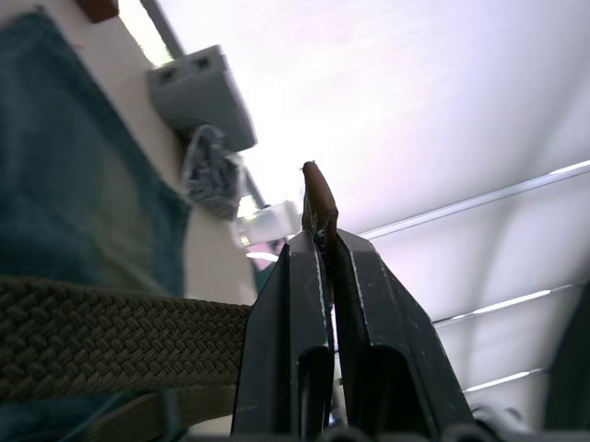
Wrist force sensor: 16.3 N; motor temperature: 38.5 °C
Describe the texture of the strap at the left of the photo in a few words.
braided weave

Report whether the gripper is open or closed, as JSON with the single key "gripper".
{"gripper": "closed"}

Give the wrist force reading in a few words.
16.3 N

What's the additional depth of the surface at <97, 117> compared with the braided belt located at <101, 345>?
27.0cm behind.

How far is the surface at <176, 203> from where the picture was taken?
46.8cm, roughly.

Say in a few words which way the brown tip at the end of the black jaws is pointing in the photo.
pointing upward

Is the surface at <281, 37> farther from the camera than the surface at <34, 182>?
Yes

Next: depth of the surface at <291, 127> minus depth of the surface at <176, 82>.
Around 46.3cm deeper.

